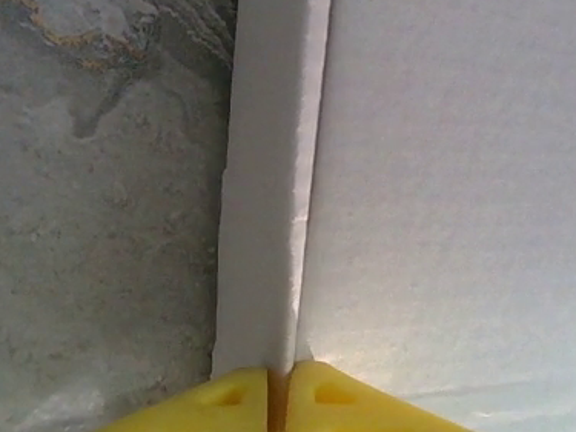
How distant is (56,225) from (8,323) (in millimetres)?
16

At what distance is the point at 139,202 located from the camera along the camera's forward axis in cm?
9.9

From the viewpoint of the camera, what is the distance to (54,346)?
0.095 m

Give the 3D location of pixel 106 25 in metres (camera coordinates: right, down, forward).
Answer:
(-0.028, -0.029, 0.089)

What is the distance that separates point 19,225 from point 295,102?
0.146ft

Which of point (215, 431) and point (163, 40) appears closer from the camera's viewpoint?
point (215, 431)

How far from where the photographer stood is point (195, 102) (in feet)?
0.336

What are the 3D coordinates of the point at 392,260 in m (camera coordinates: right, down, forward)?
(0.017, 0.007, 0.100)

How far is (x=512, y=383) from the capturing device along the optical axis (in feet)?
0.405

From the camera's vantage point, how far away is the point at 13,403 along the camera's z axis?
93 mm

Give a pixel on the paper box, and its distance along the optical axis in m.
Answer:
(501, 143), 0.108 m

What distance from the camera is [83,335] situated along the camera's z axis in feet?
0.322

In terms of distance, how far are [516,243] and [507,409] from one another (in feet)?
0.115

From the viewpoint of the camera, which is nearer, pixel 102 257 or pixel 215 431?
pixel 215 431

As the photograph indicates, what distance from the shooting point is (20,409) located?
94 millimetres

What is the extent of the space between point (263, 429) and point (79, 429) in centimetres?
4.5

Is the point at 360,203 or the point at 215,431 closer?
the point at 215,431

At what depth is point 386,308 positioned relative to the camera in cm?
10.1
